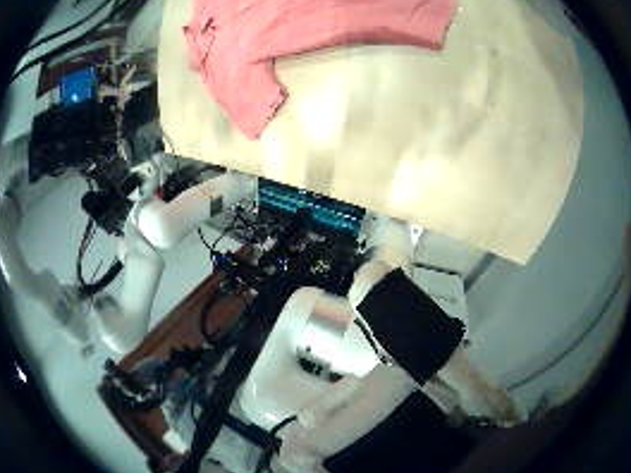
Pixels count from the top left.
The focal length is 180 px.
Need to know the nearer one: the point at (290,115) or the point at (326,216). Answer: point at (290,115)
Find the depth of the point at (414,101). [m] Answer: 0.21
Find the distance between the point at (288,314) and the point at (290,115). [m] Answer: 0.35
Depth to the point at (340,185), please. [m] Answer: 0.36
